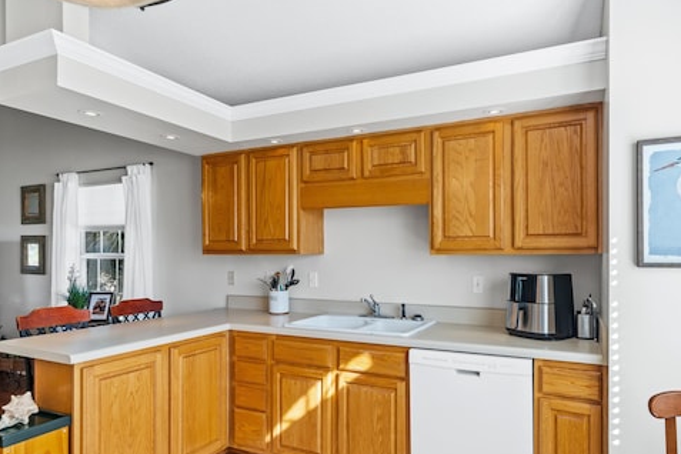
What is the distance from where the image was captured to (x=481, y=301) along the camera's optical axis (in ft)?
9.14

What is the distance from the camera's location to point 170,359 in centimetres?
267

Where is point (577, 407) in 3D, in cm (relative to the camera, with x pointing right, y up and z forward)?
(112, -85, 194)

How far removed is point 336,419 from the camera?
259 centimetres

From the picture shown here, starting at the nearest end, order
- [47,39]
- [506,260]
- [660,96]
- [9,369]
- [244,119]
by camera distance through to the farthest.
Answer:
[660,96] < [47,39] < [506,260] < [244,119] < [9,369]

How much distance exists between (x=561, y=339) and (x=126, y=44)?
2.91 metres

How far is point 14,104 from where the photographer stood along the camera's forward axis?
253 cm

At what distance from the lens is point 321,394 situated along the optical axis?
2651mm

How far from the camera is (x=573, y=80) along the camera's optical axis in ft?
6.95

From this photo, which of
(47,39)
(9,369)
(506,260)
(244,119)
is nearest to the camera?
(47,39)

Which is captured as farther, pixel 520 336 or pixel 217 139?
pixel 217 139

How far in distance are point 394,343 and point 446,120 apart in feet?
4.33

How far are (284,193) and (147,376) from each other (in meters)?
1.45

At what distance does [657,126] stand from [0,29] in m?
3.15

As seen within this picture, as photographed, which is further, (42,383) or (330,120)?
(330,120)

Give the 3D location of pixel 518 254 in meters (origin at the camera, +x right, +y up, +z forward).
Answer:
(1.08, -0.17, 2.57)

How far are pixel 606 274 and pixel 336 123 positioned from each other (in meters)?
1.76

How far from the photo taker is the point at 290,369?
2779 mm

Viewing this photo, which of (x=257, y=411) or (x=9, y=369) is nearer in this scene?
(x=257, y=411)

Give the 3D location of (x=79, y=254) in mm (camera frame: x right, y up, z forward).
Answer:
(-2726, -309, 4971)

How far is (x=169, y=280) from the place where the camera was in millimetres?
4192

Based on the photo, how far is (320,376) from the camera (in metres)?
2.66

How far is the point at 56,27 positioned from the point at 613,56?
2.56 meters
